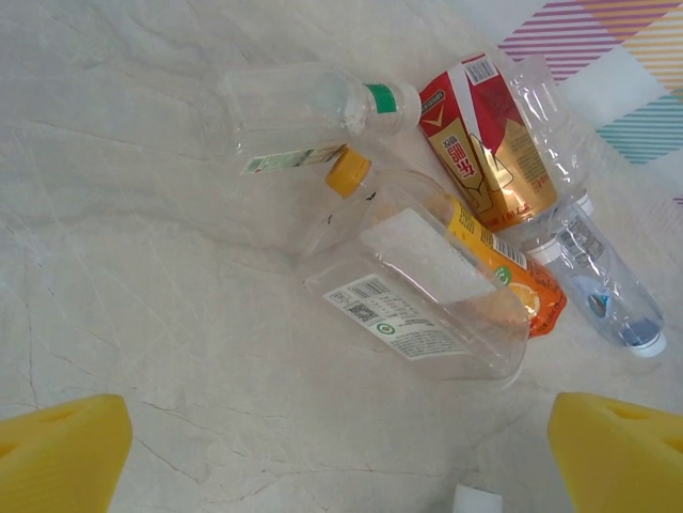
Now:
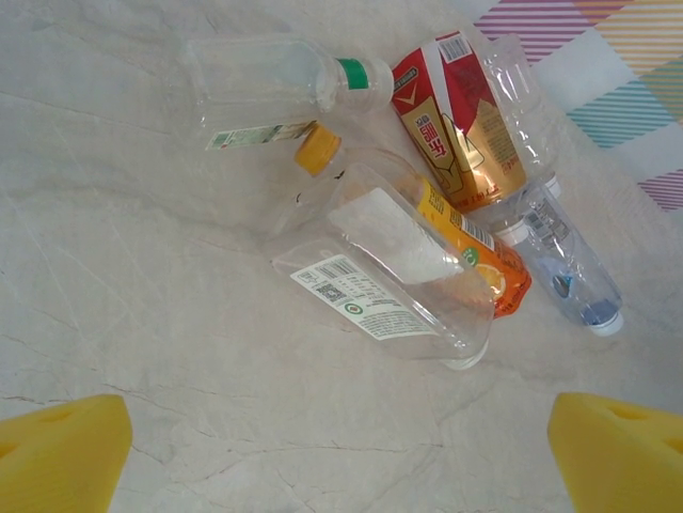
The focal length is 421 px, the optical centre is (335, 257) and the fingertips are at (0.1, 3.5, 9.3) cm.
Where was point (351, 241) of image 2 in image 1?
[384, 260]
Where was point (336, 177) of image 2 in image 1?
[368, 199]
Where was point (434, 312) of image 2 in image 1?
[468, 332]
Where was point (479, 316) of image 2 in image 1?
[514, 336]
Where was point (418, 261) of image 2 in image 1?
[451, 280]
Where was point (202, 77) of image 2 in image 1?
[238, 106]
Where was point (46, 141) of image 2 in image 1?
[93, 170]
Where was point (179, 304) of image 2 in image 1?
[215, 324]
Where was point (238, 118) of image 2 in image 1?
[272, 143]
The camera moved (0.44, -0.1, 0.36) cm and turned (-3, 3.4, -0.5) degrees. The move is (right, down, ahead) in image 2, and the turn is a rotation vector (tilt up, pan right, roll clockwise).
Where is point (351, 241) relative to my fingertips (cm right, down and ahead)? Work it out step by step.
Match in image 1: (384, 260)
Lens distortion: small
With the camera's turn undone = (384, 260) rotated by (3, -3.4, 0.5) degrees = (359, 238)
Shift in x = 359 - 351 = 8 px, too small to triangulate
Depth ≈ 21.9 cm
Right of the camera = (x - centre x) * depth / focal length = (351 - 335) * 21.9 / 421 = 0.8 cm
Down from the camera = (y - centre y) * depth / focal length = (241 - 257) * 21.9 / 421 = -0.8 cm
Offset = (right, down, depth) - fingertips = (0.8, -0.8, 21.9) - (0.1, 3.5, 9.3) = (0.7, -4.3, 12.6) cm
Between the fingers? no
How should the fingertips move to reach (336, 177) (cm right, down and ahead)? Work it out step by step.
Match in image 1: (368, 199)
Lens distortion: small
With the camera's turn undone = (368, 199) rotated by (3, -3.4, 0.5) degrees = (344, 177)
Shift in x = 344 - 336 = 8 px, too small to triangulate
Depth ≈ 23.8 cm
Right of the camera = (x - centre x) * depth / focal length = (336 - 335) * 23.8 / 421 = 0.1 cm
Down from the camera = (y - centre y) * depth / focal length = (177 - 257) * 23.8 / 421 = -4.5 cm
Offset = (right, down, depth) - fingertips = (0.1, -4.5, 23.8) - (0.1, 3.5, 9.3) = (0.0, -8.0, 14.5) cm
Between the fingers? no
